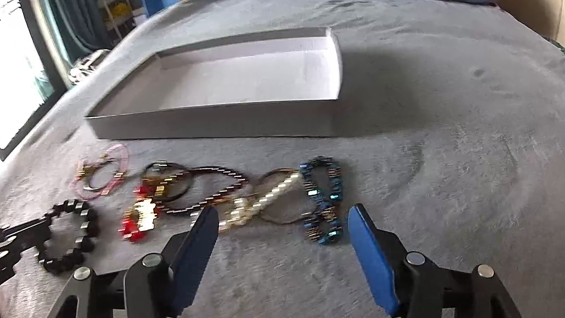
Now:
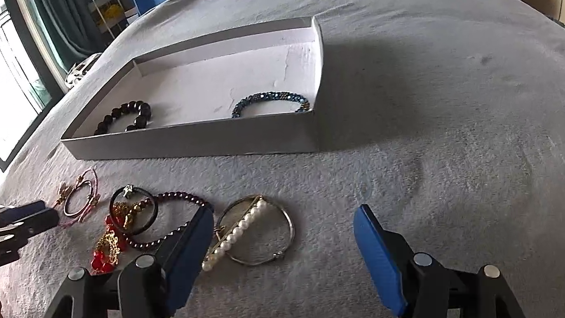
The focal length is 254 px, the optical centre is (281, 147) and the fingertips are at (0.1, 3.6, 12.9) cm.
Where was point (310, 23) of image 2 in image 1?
[325, 33]
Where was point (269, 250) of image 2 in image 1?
[299, 211]
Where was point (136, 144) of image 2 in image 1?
[167, 123]
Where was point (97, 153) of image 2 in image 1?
[124, 132]
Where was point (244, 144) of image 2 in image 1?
[274, 127]
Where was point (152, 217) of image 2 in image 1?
[186, 187]
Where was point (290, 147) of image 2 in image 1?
[313, 131]
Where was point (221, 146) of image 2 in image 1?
[252, 127]
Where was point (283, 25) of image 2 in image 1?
[301, 33]
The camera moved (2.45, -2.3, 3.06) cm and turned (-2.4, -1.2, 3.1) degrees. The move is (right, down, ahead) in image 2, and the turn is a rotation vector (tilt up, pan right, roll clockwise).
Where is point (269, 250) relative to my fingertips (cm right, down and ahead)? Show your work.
Match in image 1: (299, 211)
Lens distortion: too large to triangulate
Depth by eye ≈ 13.4 cm
Right of the camera ≈ -0.7 cm
Down from the camera ≈ 5.8 cm
Offset = (right, down, depth) - fingertips = (-0.7, 5.8, 13.4) - (0.1, 3.6, 12.9) = (-0.8, 2.2, 0.5) cm
Between the fingers? no
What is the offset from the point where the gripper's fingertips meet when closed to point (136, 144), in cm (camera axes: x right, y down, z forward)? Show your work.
Match in image 1: (167, 123)
Lens distortion: too large to triangulate
Depth by eye ≈ 19.2 cm
Right of the camera ≈ -12.4 cm
Down from the camera ≈ -0.2 cm
Offset = (right, down, depth) - fingertips = (-12.4, -0.2, 19.2) - (0.1, 3.6, 12.9) = (-12.5, -3.8, 6.3) cm
Between the fingers? no
